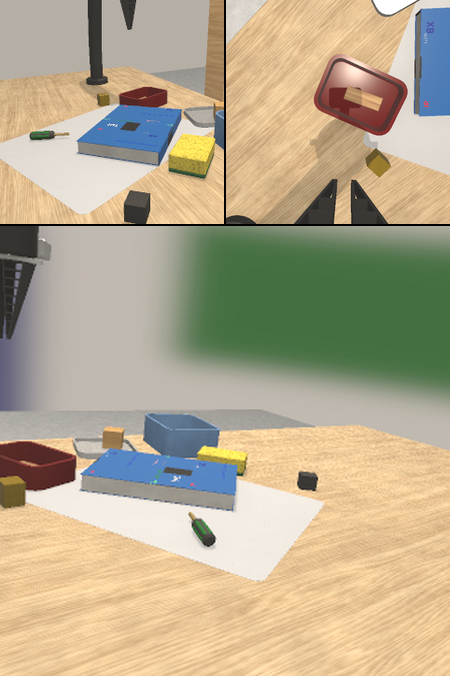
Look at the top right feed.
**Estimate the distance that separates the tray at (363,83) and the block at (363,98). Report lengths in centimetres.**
2.9cm.

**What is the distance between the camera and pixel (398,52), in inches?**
12.4in.

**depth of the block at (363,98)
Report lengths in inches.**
12.3in.

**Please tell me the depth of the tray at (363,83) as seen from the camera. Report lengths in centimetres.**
32.4cm.

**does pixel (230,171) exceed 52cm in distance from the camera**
No.

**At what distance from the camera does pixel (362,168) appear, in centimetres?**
35.2cm.

